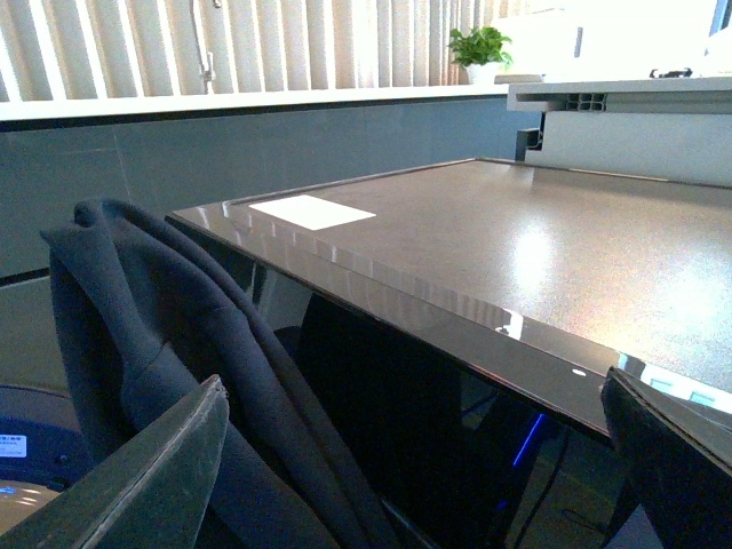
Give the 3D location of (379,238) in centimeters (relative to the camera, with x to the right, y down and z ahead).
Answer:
(1.0, -3.3, 36.8)

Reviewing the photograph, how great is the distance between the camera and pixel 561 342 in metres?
0.209

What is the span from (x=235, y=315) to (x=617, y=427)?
0.173 meters

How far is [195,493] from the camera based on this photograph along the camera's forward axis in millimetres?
86

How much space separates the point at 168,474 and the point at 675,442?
0.284 feet

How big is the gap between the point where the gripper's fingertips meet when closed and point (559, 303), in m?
0.181

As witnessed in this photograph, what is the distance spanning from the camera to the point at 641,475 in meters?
0.085

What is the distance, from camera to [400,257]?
0.323m

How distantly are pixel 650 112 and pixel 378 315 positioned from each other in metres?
0.567

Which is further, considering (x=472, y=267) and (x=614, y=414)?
(x=472, y=267)

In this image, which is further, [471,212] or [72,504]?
[471,212]

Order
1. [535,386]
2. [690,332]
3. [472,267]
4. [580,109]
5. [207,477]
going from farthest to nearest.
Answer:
[580,109] → [472,267] → [690,332] → [535,386] → [207,477]

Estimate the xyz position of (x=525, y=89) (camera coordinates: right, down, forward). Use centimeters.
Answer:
(24.3, -29.0, 69.0)

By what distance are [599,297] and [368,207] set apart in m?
0.255

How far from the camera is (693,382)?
0.182 metres

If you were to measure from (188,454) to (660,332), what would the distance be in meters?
0.225

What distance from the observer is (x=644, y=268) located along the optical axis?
302 millimetres

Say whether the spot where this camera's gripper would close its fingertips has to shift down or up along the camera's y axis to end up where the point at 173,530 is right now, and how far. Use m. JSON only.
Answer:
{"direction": "down", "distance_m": 0.022}

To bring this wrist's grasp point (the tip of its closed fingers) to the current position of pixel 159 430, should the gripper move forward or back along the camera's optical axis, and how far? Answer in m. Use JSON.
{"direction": "back", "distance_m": 0.022}

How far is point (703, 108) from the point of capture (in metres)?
0.553

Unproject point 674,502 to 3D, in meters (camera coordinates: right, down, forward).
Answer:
(0.053, 0.038, 0.078)

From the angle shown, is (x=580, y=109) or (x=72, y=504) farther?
(x=580, y=109)

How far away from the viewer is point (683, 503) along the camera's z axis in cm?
7.6

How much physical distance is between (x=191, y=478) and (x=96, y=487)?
20 mm

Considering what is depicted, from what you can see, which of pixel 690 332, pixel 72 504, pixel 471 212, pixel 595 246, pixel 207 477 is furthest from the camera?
pixel 471 212

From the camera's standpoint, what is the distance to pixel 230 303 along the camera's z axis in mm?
225

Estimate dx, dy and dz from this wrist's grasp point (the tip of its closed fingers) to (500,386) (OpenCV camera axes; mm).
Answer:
(45, 19, 79)
